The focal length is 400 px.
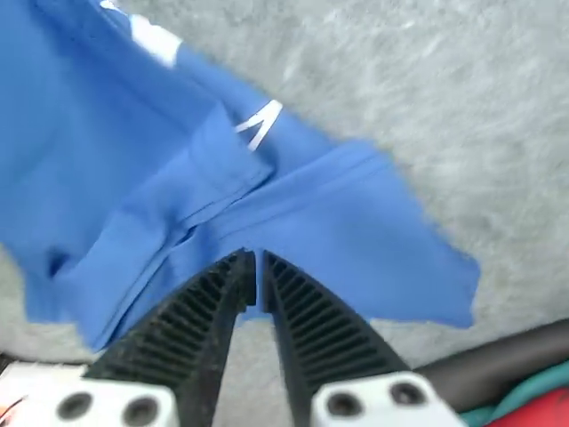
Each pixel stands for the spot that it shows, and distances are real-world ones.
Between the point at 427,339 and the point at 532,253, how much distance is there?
0.236 ft

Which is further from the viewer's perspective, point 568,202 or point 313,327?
point 568,202

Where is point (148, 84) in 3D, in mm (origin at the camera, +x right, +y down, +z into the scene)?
(-53, -50, 164)

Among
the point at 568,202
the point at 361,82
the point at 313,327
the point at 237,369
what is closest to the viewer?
the point at 313,327

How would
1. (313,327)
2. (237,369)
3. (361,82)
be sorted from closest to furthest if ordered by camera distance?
(313,327)
(361,82)
(237,369)

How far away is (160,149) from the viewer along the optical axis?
0.581ft

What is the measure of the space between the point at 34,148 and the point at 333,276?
0.149 m

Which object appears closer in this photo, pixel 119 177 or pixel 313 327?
pixel 313 327

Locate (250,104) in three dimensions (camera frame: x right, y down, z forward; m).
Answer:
(-0.012, -0.042, 0.163)

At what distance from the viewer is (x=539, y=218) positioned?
18.6 cm

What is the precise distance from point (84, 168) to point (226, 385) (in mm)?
159

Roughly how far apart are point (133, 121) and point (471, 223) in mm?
159

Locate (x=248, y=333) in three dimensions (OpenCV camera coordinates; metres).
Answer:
(-0.018, 0.072, 0.233)

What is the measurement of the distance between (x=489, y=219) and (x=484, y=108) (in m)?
0.053

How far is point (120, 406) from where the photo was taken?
0.233ft

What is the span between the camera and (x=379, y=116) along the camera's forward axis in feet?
0.549

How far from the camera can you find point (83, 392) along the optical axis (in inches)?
2.94

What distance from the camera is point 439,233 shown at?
192mm

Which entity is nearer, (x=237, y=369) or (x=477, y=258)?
(x=477, y=258)

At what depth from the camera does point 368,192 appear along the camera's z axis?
175mm

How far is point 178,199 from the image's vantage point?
0.184 meters

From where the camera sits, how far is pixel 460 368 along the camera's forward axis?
223mm

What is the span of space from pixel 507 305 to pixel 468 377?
0.147 ft
